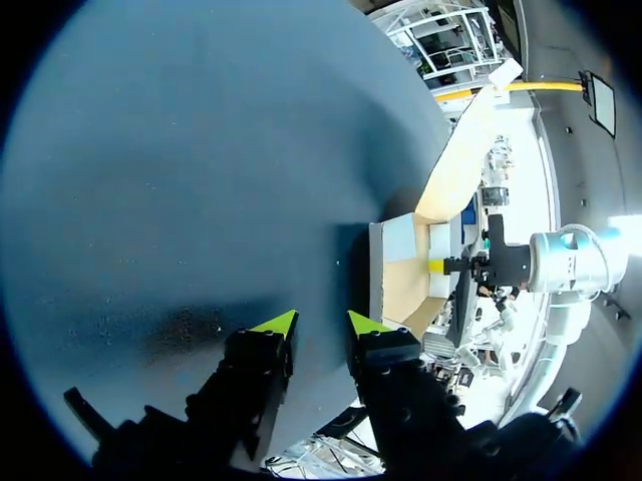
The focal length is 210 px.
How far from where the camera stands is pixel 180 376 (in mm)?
77

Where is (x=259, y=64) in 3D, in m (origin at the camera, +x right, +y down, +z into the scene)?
(-0.048, -0.128, 0.115)

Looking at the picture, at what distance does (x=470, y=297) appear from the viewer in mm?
1237

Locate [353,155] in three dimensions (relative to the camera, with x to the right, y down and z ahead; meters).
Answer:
(0.029, -0.075, 0.189)

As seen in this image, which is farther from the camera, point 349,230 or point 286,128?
point 349,230

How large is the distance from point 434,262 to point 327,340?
257 mm

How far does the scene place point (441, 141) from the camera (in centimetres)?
51.4

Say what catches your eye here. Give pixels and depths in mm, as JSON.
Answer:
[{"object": "box", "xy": [401, 271], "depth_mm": 252}]

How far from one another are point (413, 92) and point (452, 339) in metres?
1.522

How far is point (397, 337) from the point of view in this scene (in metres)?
0.079

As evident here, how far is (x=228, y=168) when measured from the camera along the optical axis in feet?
0.350

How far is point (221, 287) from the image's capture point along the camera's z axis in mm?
103

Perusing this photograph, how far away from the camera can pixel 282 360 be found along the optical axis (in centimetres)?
7.2

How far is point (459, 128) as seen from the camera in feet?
0.438

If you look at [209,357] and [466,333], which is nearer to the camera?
[209,357]

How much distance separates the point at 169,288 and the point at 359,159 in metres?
0.188

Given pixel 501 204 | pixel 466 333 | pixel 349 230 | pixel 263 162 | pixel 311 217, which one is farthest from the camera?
pixel 501 204

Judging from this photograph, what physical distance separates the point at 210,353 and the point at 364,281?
0.148 meters
